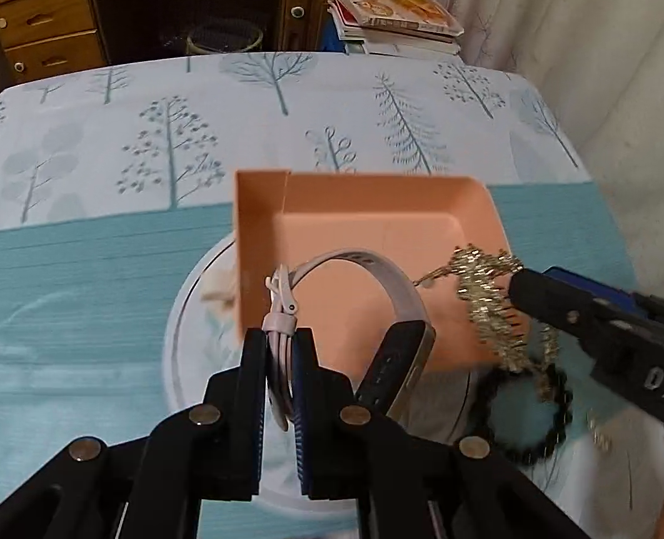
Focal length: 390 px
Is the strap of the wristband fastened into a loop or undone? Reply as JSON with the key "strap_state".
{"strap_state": "fastened into a loop"}
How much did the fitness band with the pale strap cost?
The photo can't show what the band cost, so I can't tell.
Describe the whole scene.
A black gripper holds a pale-strapped wristband above a table, with a peach-coloured tray behind it. Gold tinsel-like strands hang from another black gripper at the right, near a dark beaded bracelet. The table has a cover with printed trees and a teal section, and there are wooden drawers and a stack of books or magazines in the background.
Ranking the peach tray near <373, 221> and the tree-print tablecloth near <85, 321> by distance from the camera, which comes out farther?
the peach tray
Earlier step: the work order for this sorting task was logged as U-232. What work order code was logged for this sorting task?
The work order was logged as U-232.
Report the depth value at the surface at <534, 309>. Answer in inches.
about 5.9 inches
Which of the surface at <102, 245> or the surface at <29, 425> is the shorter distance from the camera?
the surface at <29, 425>
